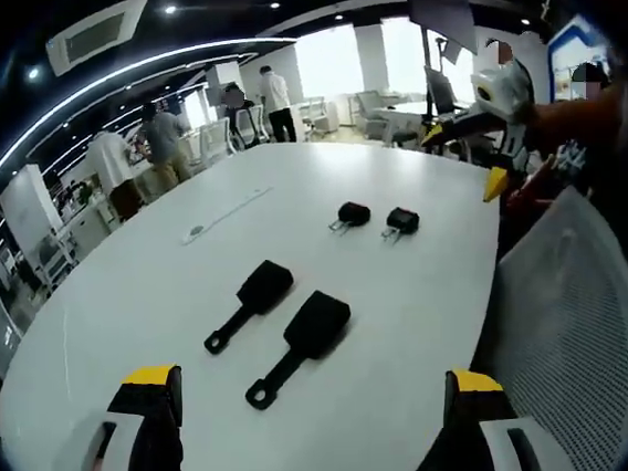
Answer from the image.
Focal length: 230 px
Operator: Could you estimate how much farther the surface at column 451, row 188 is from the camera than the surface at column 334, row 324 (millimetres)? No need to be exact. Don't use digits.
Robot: two hundred seventy-eight millimetres
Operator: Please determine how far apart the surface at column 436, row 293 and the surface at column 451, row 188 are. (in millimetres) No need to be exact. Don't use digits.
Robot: three hundred sixty-seven millimetres
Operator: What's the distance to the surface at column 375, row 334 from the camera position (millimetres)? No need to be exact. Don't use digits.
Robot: two hundred fifty-five millimetres
